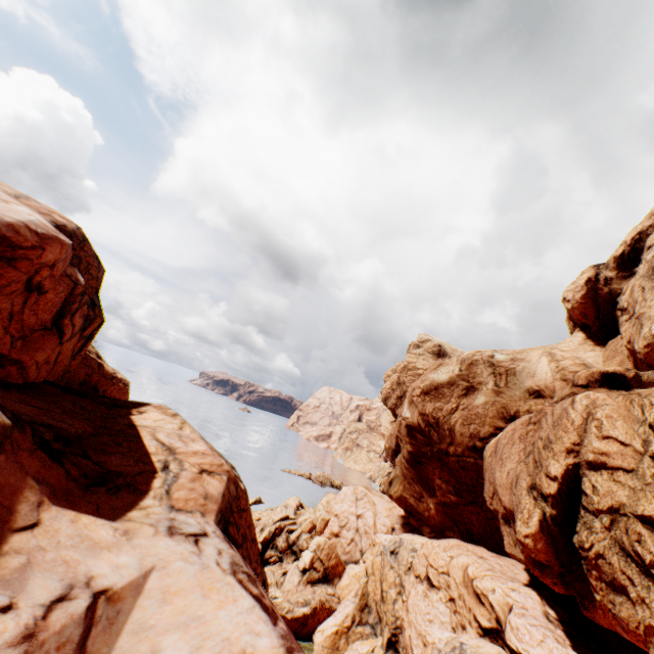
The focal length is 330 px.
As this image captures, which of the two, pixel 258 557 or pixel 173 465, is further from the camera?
pixel 258 557

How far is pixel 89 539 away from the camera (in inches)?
299

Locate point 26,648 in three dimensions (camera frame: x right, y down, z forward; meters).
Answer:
(-4.77, 5.09, 5.18)

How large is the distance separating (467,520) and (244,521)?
20074mm

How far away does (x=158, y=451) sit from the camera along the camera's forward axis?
40.1 feet

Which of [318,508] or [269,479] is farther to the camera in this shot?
[269,479]

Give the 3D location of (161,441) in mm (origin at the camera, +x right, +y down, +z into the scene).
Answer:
(-6474, 4510, 12828)

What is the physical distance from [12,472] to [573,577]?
19.4m

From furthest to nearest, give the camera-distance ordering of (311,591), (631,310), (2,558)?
1. (311,591)
2. (631,310)
3. (2,558)

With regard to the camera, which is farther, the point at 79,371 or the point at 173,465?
the point at 79,371

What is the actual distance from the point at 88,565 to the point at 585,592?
17.3m

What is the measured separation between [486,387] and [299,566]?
2400 centimetres

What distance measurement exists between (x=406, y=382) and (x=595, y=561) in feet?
186

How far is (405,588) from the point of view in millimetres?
24969

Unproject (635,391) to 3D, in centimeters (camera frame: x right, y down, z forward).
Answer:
(1315, 277, 1396)

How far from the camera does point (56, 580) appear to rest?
20.7ft

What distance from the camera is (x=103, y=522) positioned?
8.28 meters

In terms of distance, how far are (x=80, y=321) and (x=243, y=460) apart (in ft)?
231

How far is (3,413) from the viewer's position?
26.3 feet

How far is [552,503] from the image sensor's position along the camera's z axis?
42.6 ft

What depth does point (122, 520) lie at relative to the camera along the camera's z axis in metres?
8.70

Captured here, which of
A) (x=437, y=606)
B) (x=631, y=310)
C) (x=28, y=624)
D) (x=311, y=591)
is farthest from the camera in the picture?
(x=311, y=591)

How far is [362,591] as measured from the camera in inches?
1112
